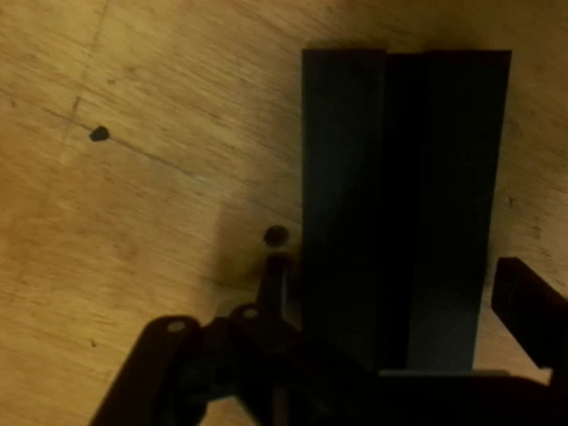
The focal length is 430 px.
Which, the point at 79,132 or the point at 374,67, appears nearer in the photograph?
the point at 374,67

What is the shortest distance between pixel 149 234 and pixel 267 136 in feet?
0.18

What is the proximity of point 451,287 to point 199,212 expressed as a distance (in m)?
0.09

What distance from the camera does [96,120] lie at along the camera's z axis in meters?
0.15

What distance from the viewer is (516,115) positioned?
0.485 ft

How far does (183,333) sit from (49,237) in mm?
85

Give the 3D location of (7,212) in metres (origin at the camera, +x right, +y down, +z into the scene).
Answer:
(-0.098, 0.000, 0.161)

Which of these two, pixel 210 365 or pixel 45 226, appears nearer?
pixel 210 365

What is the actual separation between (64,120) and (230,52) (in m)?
0.06

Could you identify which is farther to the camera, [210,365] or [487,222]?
[487,222]

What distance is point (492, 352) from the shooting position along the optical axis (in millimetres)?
174

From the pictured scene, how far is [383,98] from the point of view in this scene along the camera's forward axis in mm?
134

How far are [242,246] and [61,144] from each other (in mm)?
71

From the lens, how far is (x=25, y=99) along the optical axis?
150 millimetres

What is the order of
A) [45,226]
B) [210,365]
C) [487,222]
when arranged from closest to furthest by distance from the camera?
[210,365] < [487,222] < [45,226]

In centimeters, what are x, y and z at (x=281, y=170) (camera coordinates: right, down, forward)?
(-0.1, -1.5, 15.5)

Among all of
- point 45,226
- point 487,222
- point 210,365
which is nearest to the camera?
point 210,365

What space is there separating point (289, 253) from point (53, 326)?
0.10m

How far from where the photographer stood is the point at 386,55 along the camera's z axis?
0.432 ft

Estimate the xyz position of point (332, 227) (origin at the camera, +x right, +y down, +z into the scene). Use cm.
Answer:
(1.6, 0.5, 14.6)

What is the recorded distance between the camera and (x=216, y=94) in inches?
5.83

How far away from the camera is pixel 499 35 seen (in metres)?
0.14

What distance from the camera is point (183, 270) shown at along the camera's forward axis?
0.543ft
